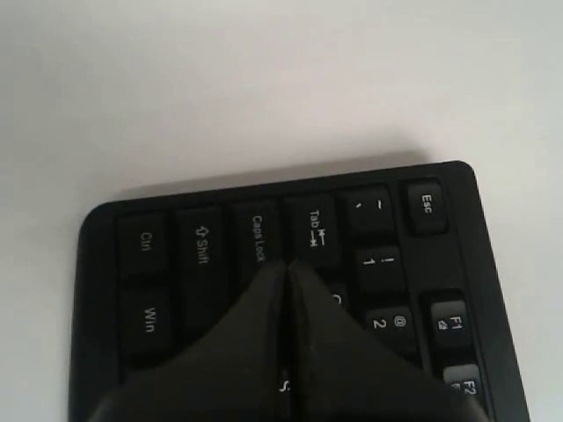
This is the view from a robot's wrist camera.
How far back from the lens is the key located at (311, 213)? Roughly is fine.
=> 15 cm.
Which one, up or down in the camera frame, makes the tool point straight at the key located at (311, 213)?
=> Up.
Where is the key located at (311, 213) left-right relative to the gripper fingers, and how far? Roughly is fine.
=> Right by 1 cm.
Tell me the horizontal and vertical moves to align the end effector with the keyboard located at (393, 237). Roughly is fine.
=> Right by 4 cm / up by 1 cm.
